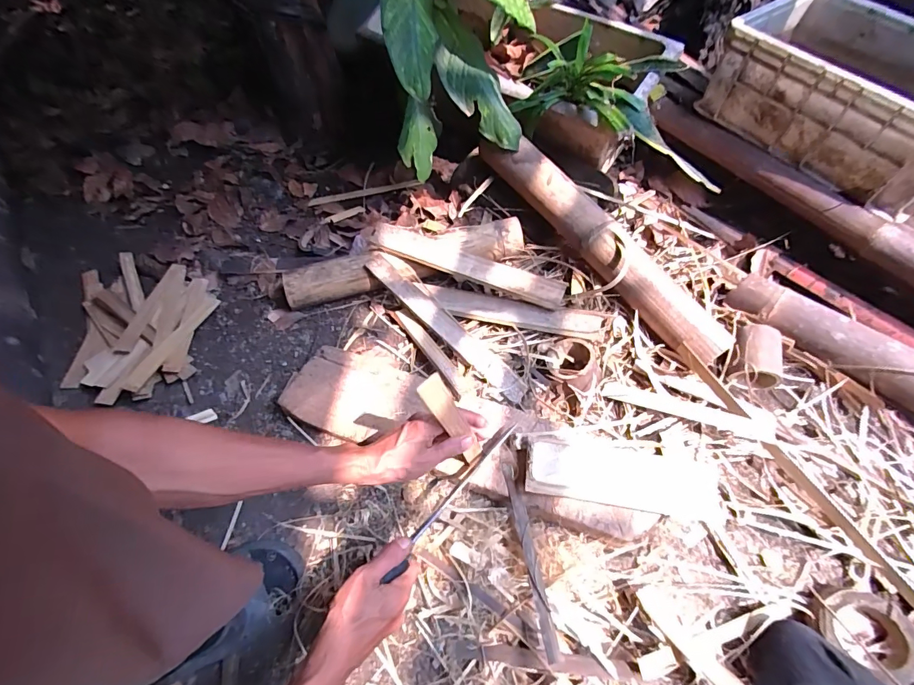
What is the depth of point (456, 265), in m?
0.752
